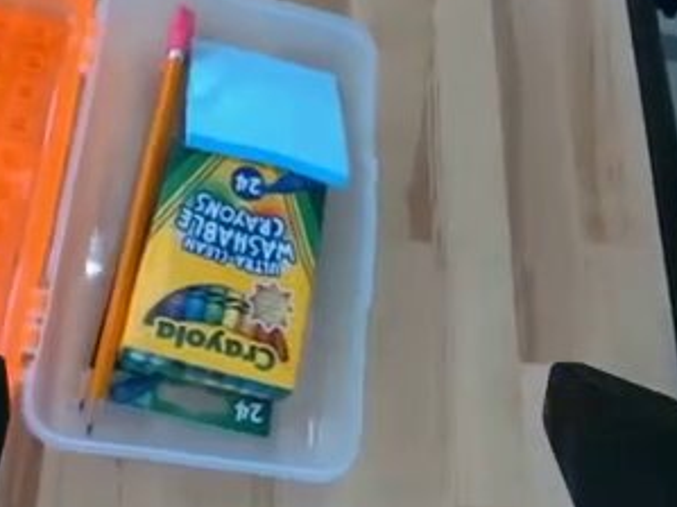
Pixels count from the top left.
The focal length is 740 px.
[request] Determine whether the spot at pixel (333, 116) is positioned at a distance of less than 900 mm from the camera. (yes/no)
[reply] Yes.
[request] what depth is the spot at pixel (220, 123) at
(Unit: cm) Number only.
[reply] 32.0
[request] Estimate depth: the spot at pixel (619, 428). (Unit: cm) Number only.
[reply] 9.7
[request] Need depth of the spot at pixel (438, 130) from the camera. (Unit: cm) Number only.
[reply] 40.7
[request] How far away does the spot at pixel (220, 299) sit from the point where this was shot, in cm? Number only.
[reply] 29.6
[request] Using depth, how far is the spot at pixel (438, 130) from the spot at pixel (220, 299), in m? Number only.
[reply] 0.172
